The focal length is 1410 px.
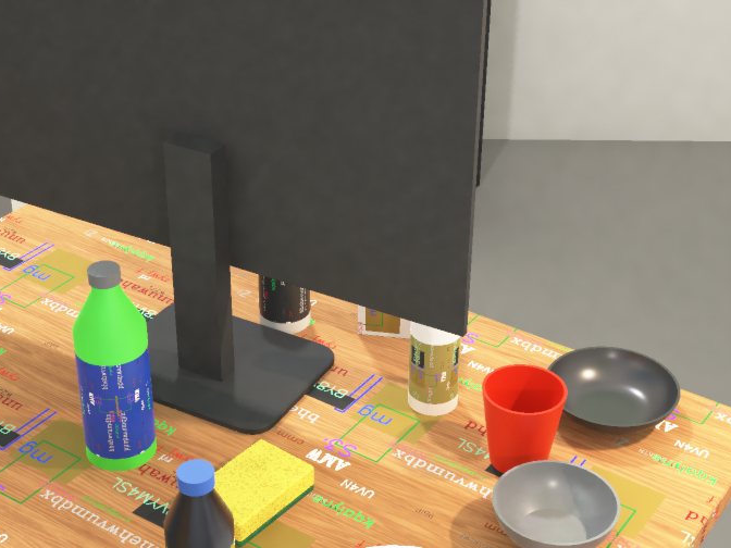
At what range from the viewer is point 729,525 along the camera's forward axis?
8.733ft

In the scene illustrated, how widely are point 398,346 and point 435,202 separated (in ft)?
1.068

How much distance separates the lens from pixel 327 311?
1.631 meters

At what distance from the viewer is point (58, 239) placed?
1.761 m

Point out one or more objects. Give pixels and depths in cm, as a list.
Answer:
- bowl [616,389]: 150.2 cm
- bottle [433,370]: 143.5 cm
- cup [519,430]: 134.2 cm

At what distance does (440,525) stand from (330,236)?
29.5 centimetres

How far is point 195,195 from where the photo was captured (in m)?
1.386

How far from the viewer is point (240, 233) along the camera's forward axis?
55.80 inches

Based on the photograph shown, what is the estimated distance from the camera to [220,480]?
133.1 cm

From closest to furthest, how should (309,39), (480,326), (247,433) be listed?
(309,39) → (247,433) → (480,326)

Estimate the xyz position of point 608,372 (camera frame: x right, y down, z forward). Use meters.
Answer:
(0.262, 0.106, 1.513)

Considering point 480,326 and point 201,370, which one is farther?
point 480,326

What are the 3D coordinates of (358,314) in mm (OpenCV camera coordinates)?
(-8, 46, 1578)

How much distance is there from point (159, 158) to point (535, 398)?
17.67 inches

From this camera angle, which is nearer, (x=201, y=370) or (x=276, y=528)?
(x=276, y=528)

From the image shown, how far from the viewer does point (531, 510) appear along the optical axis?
4.377 feet

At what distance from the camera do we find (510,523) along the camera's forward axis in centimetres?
131.1

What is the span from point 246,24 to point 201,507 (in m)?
0.449
